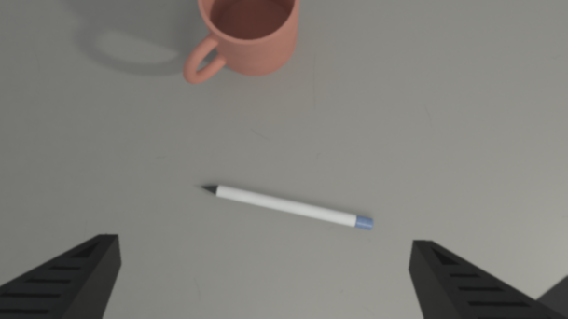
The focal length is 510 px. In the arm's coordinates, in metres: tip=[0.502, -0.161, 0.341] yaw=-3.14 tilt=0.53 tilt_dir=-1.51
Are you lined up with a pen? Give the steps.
Pen: at (291, 206)
Where the gripper would land: (279, 221)
Gap right in the image ≈ 0.010 m
Gap up in the image ≈ 0.012 m
Image right, in the arm's axes = (cos(yaw), sin(yaw)) = (cos(-3.14), sin(-3.14)) = (-1.000, -0.002)
Image up, in the arm's axes = (-sin(yaw), cos(yaw)) = (0.002, -1.000)
Move = gap right × image right + gap up × image up = 0.010 × (-1.000, -0.002) + 0.012 × (0.002, -1.000) = (-0.010, -0.012) m
Target = tip + move = (0.502, -0.161) + (-0.010, -0.012) = (0.492, -0.173) m
Distance to move = √((-0.010)² + (-0.012)²) = 0.016 m
Lined up (within 0.02 m)? 0.016 < 0.02, so yes
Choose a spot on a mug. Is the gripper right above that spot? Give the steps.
Mug: at (245, 21)
Where the gripper would land: (279, 221)
Gap right in the image ≈ -0.033 m
Gap up in the image ≈ 0.172 m
Image right, in the arm's axes = (cos(yaw), sin(yaw)) = (cos(-3.14), sin(-3.14)) = (-1.000, -0.002)
Image up, in the arm's axes = (-sin(yaw), cos(yaw)) = (0.002, -1.000)
Move = gap right × image right + gap up × image up = -0.033 × (-1.000, -0.002) + 0.172 × (0.002, -1.000) = (0.033, -0.172) m
Target = tip + move = (0.502, -0.161) + (0.033, -0.172) = (0.535, -0.333) m
Distance to move = √(0.033² + (-0.172)²) = 0.175 m
Lined up (within 0.02 m)? 0.175 ≥ 0.02, so no
